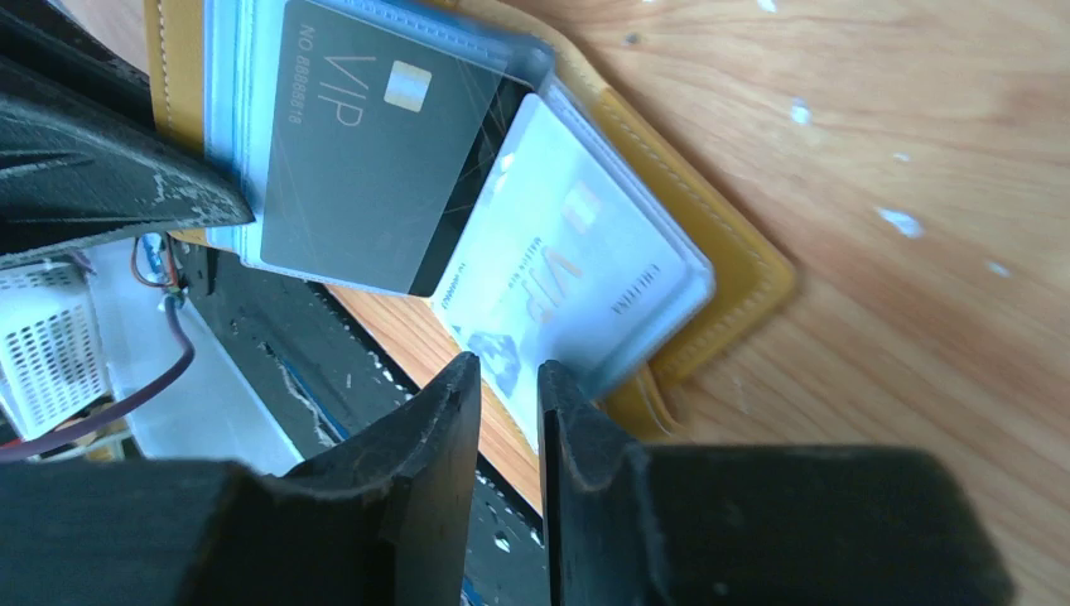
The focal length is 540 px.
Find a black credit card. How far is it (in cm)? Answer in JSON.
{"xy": [395, 112], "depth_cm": 12.9}
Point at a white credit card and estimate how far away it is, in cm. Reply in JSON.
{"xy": [567, 270], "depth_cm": 13.0}
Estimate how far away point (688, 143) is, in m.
0.116
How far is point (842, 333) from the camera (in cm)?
10.5
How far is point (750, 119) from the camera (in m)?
0.106
